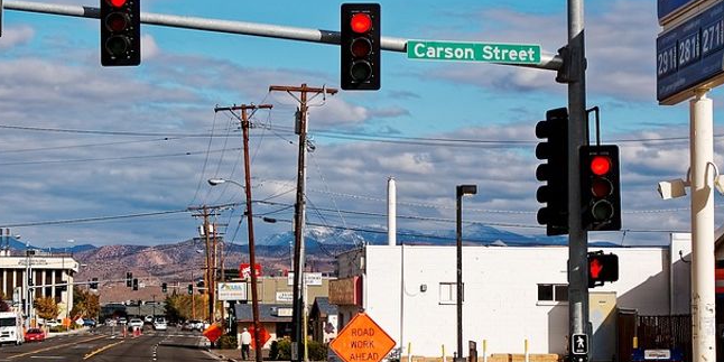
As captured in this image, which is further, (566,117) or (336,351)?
(336,351)

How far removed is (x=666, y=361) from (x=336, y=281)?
40.2 metres

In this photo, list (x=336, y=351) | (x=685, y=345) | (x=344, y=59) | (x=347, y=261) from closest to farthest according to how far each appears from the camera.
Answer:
1. (x=344, y=59)
2. (x=336, y=351)
3. (x=685, y=345)
4. (x=347, y=261)

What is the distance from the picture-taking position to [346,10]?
20.1 meters

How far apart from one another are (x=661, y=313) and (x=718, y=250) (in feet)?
22.8

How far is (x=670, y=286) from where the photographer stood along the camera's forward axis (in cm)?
5507

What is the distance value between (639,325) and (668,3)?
30.5 m

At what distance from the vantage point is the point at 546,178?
22426 millimetres

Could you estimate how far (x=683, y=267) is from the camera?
55.2 m

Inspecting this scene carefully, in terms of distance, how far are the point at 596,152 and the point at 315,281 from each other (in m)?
49.4

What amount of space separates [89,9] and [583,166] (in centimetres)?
819

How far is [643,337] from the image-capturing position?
5070 centimetres

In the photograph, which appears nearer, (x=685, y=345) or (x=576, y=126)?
(x=576, y=126)

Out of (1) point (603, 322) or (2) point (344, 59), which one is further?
(1) point (603, 322)

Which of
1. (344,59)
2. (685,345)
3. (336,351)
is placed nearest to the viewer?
(344,59)

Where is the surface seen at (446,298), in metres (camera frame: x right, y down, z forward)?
(3.46, 4.82, 54.78)

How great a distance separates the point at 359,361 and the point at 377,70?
48.8 feet

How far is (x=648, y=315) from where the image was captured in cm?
5369

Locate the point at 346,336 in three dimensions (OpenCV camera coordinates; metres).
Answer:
(-0.38, 3.94, 33.68)

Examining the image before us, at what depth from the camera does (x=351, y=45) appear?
20.0 meters

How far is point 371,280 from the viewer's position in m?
54.8

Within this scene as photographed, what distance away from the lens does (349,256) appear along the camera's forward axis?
6200cm

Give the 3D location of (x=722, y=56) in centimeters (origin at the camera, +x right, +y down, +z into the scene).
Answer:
(531, -183, 1999)
